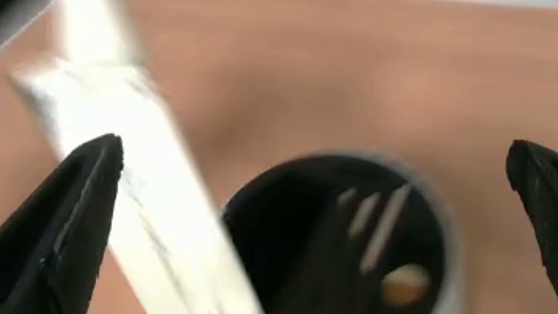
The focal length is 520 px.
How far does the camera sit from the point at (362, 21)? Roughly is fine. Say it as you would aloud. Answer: Seven hundred thirty-seven millimetres
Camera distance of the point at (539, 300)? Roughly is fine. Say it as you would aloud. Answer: Four hundred twenty-one millimetres
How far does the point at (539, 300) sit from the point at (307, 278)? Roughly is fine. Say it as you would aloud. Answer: Two hundred fifty millimetres
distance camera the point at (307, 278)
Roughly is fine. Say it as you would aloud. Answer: Two hundred eighty millimetres
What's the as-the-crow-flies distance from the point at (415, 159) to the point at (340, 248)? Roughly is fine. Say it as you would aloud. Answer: Two hundred ninety-four millimetres
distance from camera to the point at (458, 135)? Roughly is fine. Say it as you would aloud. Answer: Five hundred sixty millimetres
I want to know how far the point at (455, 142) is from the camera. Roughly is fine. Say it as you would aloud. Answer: Five hundred fifty-six millimetres
